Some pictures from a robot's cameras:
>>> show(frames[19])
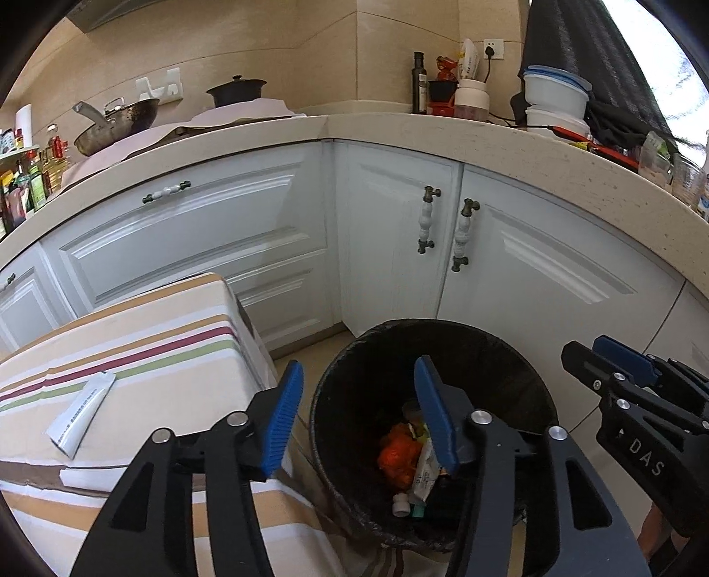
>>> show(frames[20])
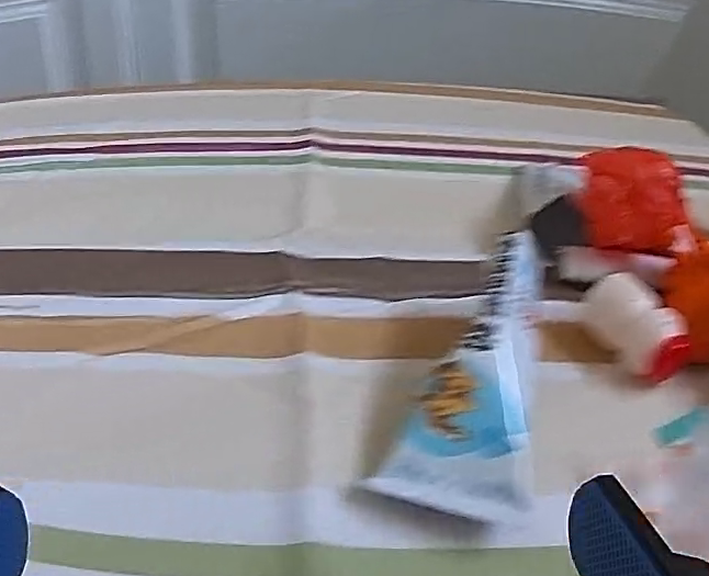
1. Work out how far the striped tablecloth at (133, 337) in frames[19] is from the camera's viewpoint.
224 mm
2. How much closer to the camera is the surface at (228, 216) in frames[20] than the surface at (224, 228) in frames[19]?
282 mm
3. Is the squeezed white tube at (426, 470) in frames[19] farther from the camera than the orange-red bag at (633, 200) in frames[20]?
yes
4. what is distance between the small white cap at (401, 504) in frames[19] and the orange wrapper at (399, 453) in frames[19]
80 mm
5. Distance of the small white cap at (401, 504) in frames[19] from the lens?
292 mm
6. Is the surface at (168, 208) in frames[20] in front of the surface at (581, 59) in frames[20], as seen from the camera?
yes
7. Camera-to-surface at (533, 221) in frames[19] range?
281 mm
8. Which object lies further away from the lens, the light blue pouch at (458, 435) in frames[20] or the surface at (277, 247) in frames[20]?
the surface at (277, 247) in frames[20]
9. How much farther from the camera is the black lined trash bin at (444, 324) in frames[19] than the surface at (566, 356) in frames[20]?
105 mm
